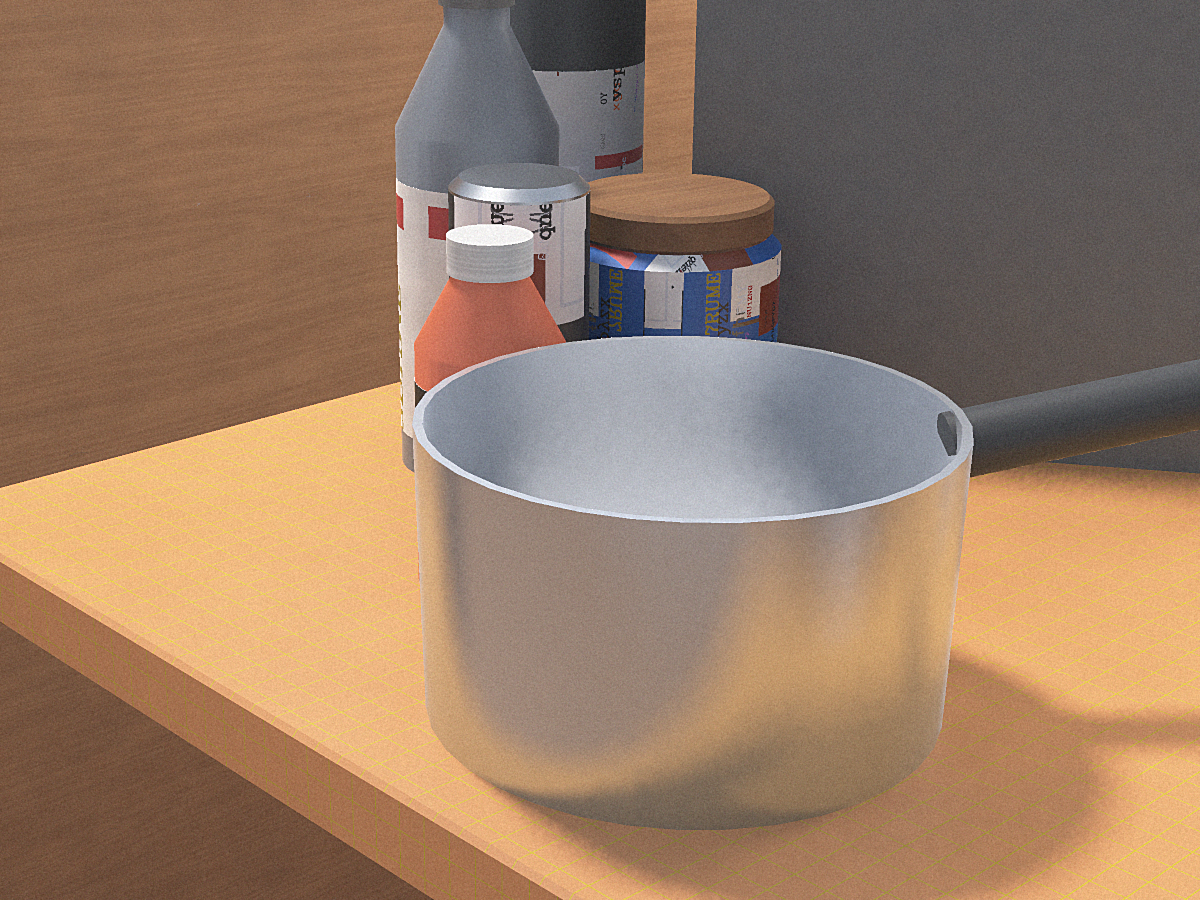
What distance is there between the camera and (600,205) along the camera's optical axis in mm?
774

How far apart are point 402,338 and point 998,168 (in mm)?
252

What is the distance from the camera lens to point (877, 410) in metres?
0.667

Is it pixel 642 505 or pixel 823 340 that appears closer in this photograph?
pixel 642 505

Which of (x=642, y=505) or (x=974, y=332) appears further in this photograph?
(x=974, y=332)

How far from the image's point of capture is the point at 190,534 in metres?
0.767

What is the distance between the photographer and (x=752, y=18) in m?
0.813

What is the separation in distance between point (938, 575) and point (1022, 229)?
0.923 feet

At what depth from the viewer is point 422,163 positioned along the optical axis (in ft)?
2.562

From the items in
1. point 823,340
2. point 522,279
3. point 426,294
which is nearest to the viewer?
point 522,279

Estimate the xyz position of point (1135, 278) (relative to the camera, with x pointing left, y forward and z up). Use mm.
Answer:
(-218, 821, 70)

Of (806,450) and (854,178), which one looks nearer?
(806,450)

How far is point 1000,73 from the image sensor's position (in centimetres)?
80.3

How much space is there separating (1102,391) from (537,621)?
0.640ft

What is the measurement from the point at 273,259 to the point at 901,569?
29.54 inches

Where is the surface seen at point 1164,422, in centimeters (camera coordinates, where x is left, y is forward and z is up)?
(-17.4, 62.2, 0.8)

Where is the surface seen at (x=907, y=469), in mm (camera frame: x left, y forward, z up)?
(-101, 658, -6)

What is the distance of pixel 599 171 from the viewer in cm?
88.9

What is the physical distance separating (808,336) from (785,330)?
0.033 feet

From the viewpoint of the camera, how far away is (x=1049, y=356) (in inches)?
33.00

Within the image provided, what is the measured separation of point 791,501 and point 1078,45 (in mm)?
235

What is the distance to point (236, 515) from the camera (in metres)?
0.786

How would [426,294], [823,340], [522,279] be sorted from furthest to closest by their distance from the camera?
[823,340]
[426,294]
[522,279]
